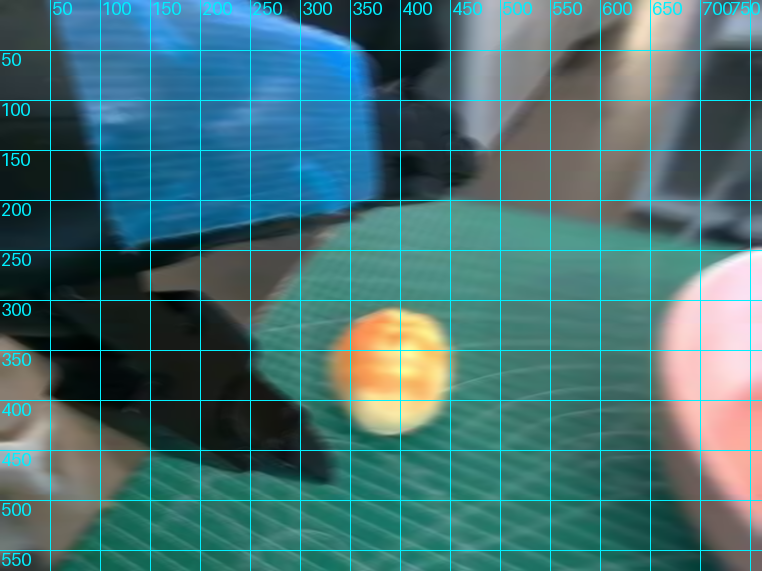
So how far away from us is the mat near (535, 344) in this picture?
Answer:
Roughly 32.1 cm.
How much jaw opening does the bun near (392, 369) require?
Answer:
It measures about 7.5 cm.
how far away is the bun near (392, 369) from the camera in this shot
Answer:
I'd say 26.3 cm.
